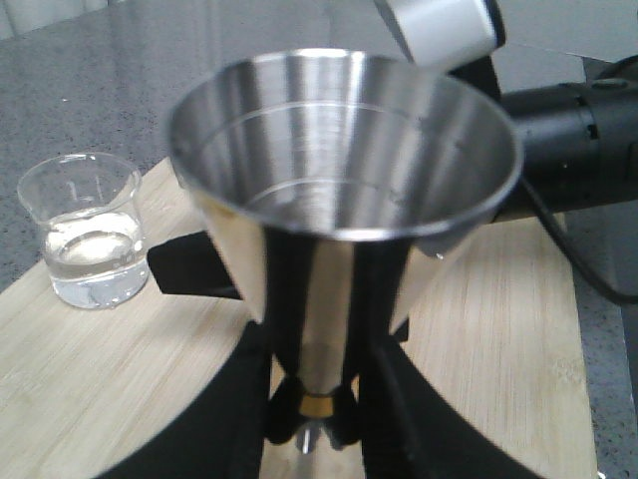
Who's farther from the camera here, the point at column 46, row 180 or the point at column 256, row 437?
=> point at column 46, row 180
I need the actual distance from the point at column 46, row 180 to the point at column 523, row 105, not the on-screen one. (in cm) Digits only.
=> 20.8
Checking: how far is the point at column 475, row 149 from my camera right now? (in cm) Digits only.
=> 9.4
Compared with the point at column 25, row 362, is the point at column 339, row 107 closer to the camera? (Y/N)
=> Y
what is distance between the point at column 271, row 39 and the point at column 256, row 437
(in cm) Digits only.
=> 63.1
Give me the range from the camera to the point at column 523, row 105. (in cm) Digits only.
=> 20.1
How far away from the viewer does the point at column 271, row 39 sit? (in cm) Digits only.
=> 64.0
